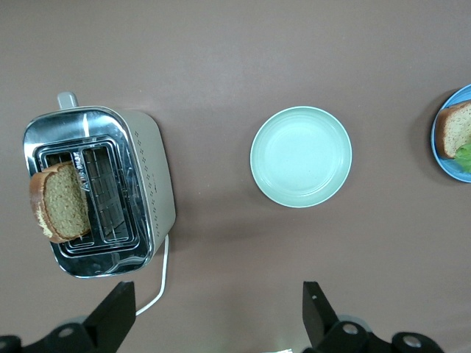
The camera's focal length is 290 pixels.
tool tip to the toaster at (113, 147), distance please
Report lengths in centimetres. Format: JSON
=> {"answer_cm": 29.8}
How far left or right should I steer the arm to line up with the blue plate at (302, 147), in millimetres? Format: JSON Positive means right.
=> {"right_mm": 137}
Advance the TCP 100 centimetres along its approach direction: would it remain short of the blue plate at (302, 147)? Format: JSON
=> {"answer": false}
